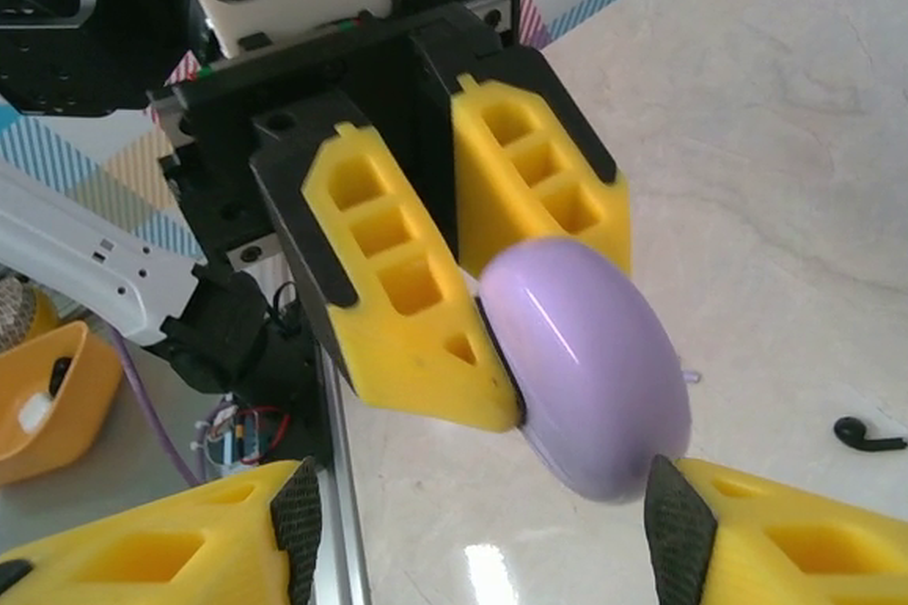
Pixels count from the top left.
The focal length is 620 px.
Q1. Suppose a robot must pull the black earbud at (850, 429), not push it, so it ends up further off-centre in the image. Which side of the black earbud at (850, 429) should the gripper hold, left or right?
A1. Right.

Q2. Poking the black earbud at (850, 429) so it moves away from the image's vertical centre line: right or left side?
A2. Left.

